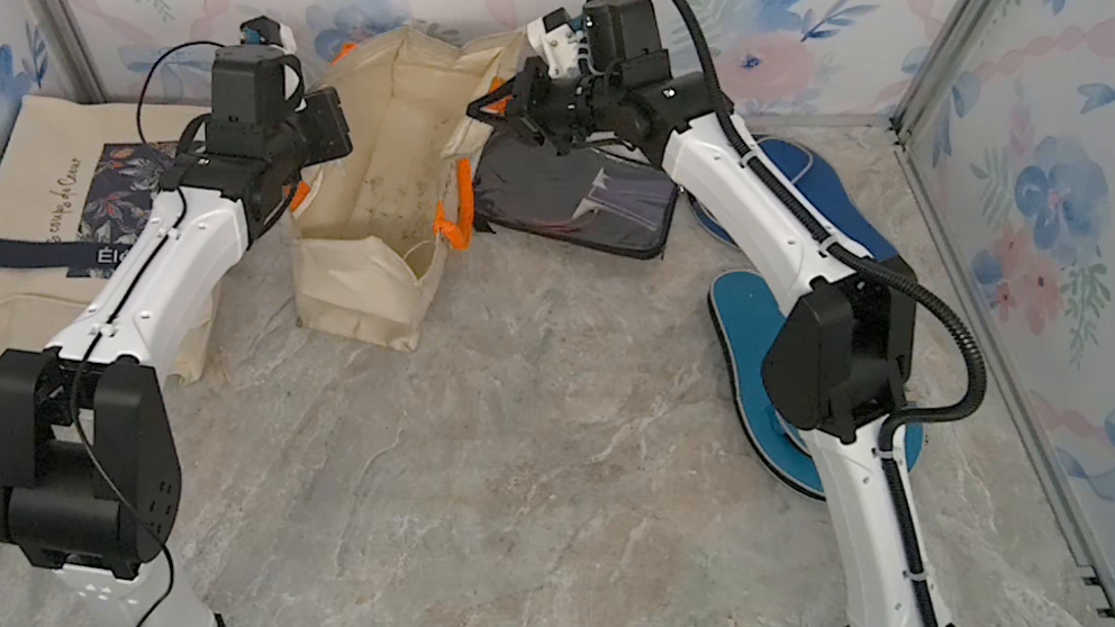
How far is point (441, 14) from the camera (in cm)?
112.9
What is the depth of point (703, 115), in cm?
70.2
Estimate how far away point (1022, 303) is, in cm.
103.0
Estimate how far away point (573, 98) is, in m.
0.812
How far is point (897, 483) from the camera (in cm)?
62.9
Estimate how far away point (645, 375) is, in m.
0.976
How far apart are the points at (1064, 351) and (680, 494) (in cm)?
47.4
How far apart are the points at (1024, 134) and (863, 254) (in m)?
0.582
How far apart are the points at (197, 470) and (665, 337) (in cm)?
55.7
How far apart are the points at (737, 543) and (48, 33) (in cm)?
103.0
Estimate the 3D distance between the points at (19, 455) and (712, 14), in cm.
96.5
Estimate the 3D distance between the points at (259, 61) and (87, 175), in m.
0.431
